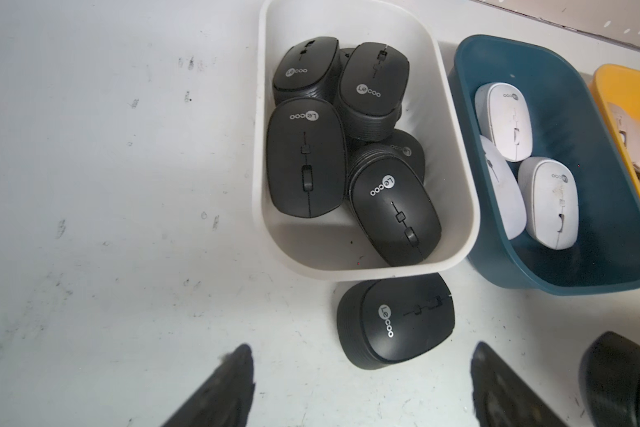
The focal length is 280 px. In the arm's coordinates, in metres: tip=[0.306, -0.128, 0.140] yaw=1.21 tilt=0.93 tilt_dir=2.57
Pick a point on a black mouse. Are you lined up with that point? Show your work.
Black mouse: at (397, 316)
Going straight down, the gripper lands at: (313, 343)
Offset right in the image ~ 0.054 m
Offset up in the image ~ 0.017 m
Image right, in the arm's axes = (cos(yaw), sin(yaw)) = (cos(1.21), sin(1.21)) = (0.353, 0.936)
Image up, in the arm's axes = (-sin(yaw), cos(yaw)) = (-0.936, 0.353)
Move = offset right * image right + offset up * image up = 0.054 * (0.353, 0.936) + 0.017 * (-0.936, 0.353) = (0.003, 0.057) m
Goal = tip + move = (0.306, -0.128) + (0.003, 0.057) = (0.309, -0.071) m
Length of the move = sqrt(0.003**2 + 0.057**2) = 0.057 m
Lined up (within 0.02 m)? 0.057 >= 0.02, so no
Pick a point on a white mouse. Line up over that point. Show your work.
White mouse: at (500, 105)
Going straight down, the gripper lands at: (313, 343)
Offset right in the image ~ 0.187 m
Offset up in the image ~ 0.223 m
Image right, in the arm's axes = (cos(yaw), sin(yaw)) = (cos(1.21), sin(1.21)) = (0.353, 0.936)
Image up, in the arm's axes = (-sin(yaw), cos(yaw)) = (-0.936, 0.353)
Move = offset right * image right + offset up * image up = 0.187 * (0.353, 0.936) + 0.223 * (-0.936, 0.353) = (-0.143, 0.254) m
Goal = tip + move = (0.306, -0.128) + (-0.143, 0.254) = (0.163, 0.126) m
Length of the move = sqrt((-0.143)**2 + 0.254**2) = 0.291 m
Already lined up (within 0.02 m)? 0.291 >= 0.02, so no
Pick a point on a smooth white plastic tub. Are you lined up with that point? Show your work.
Smooth white plastic tub: at (372, 21)
Going straight down, the gripper lands at: (313, 343)
Offset right in the image ~ 0.033 m
Offset up in the image ~ 0.279 m
Image right, in the arm's axes = (cos(yaw), sin(yaw)) = (cos(1.21), sin(1.21)) = (0.353, 0.936)
Image up, in the arm's axes = (-sin(yaw), cos(yaw)) = (-0.936, 0.353)
Move = offset right * image right + offset up * image up = 0.033 * (0.353, 0.936) + 0.279 * (-0.936, 0.353) = (-0.249, 0.129) m
Goal = tip + move = (0.306, -0.128) + (-0.249, 0.129) = (0.057, 0.001) m
Length of the move = sqrt((-0.249)**2 + 0.129**2) = 0.280 m
Lined up (within 0.02 m)? 0.280 >= 0.02, so no
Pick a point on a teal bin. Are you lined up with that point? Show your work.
Teal bin: at (610, 261)
Going straight down, the gripper lands at: (313, 343)
Offset right in the image ~ 0.268 m
Offset up in the image ~ 0.064 m
Image right, in the arm's axes = (cos(yaw), sin(yaw)) = (cos(1.21), sin(1.21)) = (0.353, 0.936)
Image up, in the arm's axes = (-sin(yaw), cos(yaw)) = (-0.936, 0.353)
Move = offset right * image right + offset up * image up = 0.268 * (0.353, 0.936) + 0.064 * (-0.936, 0.353) = (0.035, 0.273) m
Goal = tip + move = (0.306, -0.128) + (0.035, 0.273) = (0.341, 0.145) m
Length of the move = sqrt(0.035**2 + 0.273**2) = 0.275 m
Lined up (within 0.02 m)? 0.275 >= 0.02, so no
